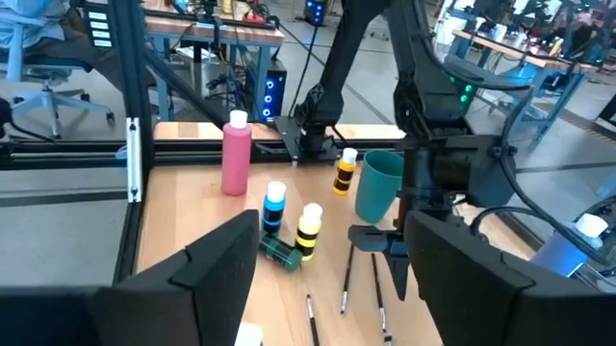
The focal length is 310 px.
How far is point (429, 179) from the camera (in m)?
0.38
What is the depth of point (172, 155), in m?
0.65
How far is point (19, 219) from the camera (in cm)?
145.0
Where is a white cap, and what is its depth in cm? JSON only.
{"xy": [591, 225], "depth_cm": 43.8}
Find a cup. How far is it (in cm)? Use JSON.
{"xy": [383, 162], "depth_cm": 59.4}
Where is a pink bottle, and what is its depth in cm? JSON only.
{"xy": [236, 130], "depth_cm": 53.2}
